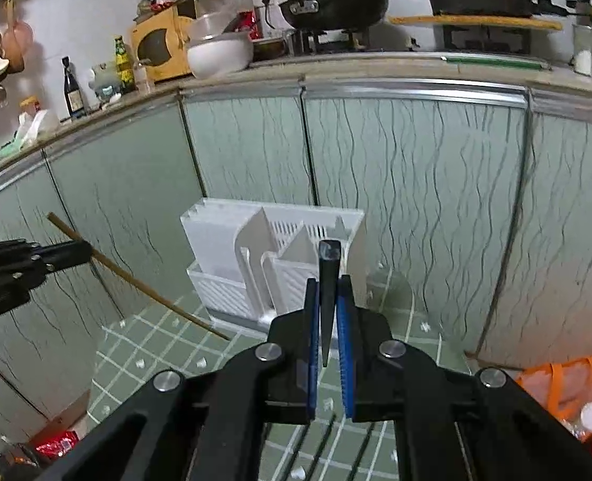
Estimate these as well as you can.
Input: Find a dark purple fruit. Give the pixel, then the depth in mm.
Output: no dark purple fruit visible
Input: Is the camera more than 200 mm away from the black chopstick at (329, 290)?
Output: no
